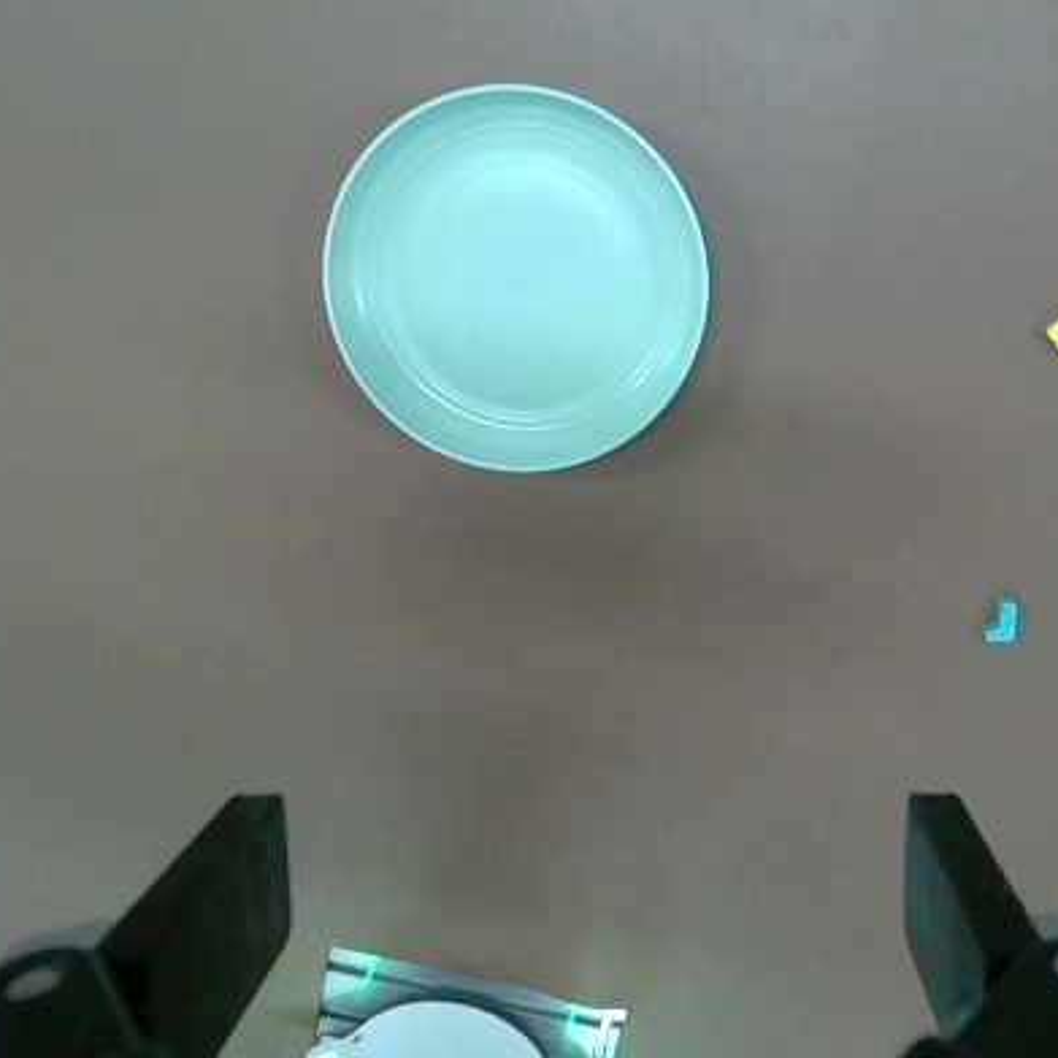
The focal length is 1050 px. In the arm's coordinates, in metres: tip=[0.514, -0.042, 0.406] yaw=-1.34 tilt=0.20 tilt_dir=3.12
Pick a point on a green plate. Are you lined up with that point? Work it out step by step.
Green plate: at (515, 288)
Spot straight below the gripper: (683, 328)
Gap right in the image ≈ -0.088 m
Gap up in the image ≈ 0.020 m
Image right, in the arm's axes = (cos(yaw), sin(yaw)) = (cos(-1.34), sin(-1.34)) = (0.229, -0.973)
Image up, in the arm's axes = (-sin(yaw), cos(yaw)) = (0.973, 0.229)
Move = gap right × image right + gap up × image up = -0.088 × (0.229, -0.973) + 0.020 × (0.973, 0.229) = (-0.001, 0.090) m
New position = tip + move = (0.514, -0.042) + (-0.001, 0.090) = (0.513, 0.048) m
Distance to move = √((-0.001)² + 0.090²) = 0.090 m
Lined up (within 0.02 m)? 0.090 ≥ 0.02, so no
